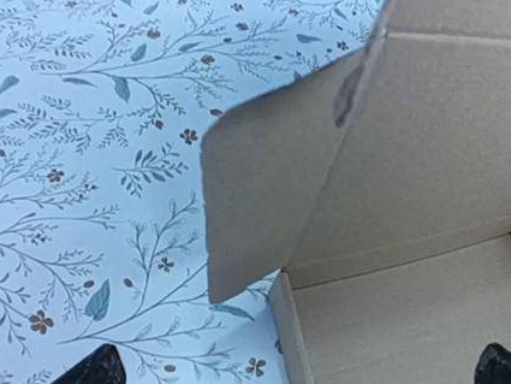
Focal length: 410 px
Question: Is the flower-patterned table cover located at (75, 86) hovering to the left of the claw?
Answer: Yes

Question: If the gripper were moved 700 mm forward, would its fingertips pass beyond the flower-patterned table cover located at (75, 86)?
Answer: Yes

